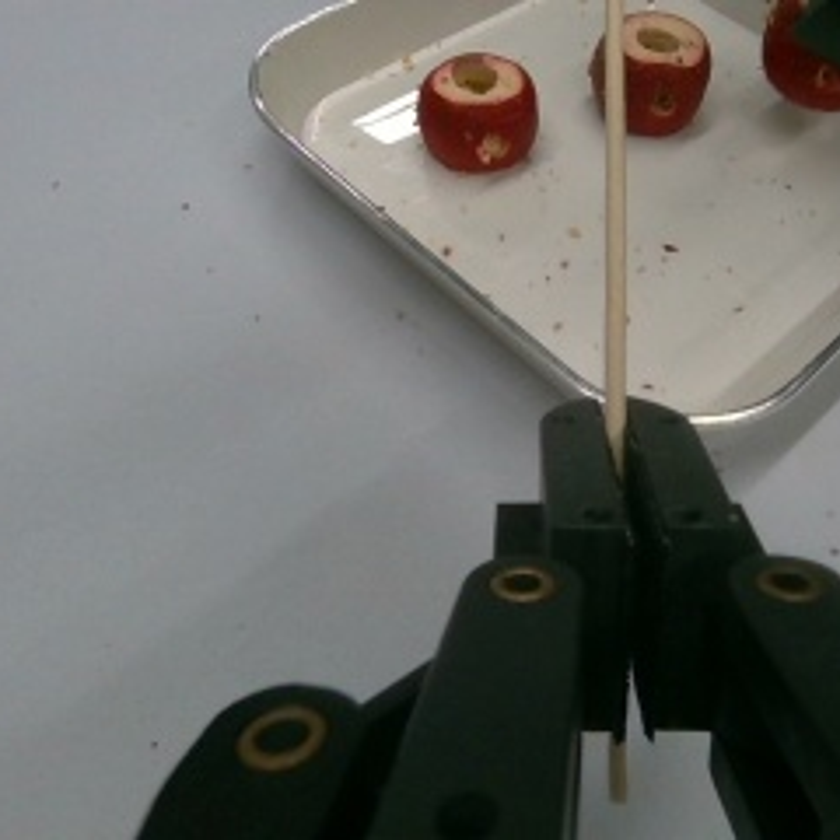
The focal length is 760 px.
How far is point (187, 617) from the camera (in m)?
0.129
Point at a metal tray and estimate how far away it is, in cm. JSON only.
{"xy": [810, 218], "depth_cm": 18.6}
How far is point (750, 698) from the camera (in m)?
0.061
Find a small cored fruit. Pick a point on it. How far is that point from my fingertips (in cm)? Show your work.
Where the fingertips would meet: at (593, 470), depth ≈ 11.4 cm
Small cored fruit: at (481, 99), depth ≈ 17.2 cm
Forward = object depth - fingertip depth = 17.2 - 11.4 = 5.8 cm
Right of the fingertips ≈ -2.1 cm
Down from the fingertips ≈ -8.0 cm
Total distance = sqrt(forward^2 + right^2 + down^2) = sqrt(5.8^2 + (-2.1)^2 + (-8.0)^2) = 10.1 cm
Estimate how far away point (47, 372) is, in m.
0.152
